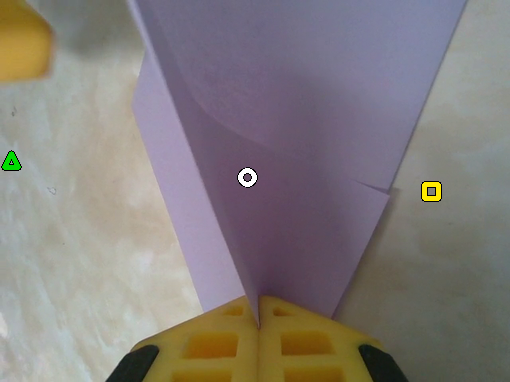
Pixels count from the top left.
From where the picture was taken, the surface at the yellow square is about 7.2 cm away.
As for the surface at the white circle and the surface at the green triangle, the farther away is the surface at the green triangle.
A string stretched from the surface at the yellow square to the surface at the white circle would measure 4.9 cm.
